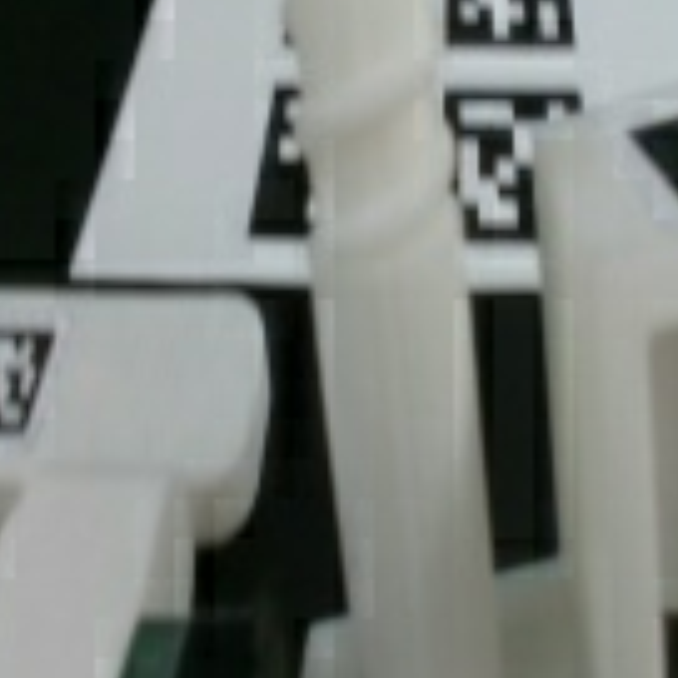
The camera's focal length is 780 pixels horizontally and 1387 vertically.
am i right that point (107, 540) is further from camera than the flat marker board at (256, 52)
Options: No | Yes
No
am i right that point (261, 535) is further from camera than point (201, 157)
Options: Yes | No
No
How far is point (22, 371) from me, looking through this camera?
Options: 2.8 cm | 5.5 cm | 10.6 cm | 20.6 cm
20.6 cm
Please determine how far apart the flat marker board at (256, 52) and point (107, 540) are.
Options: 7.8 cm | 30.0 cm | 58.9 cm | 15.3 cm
15.3 cm
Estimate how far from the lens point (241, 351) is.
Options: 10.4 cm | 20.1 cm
20.1 cm
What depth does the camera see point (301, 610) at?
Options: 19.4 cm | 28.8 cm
19.4 cm
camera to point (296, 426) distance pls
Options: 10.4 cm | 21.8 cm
21.8 cm
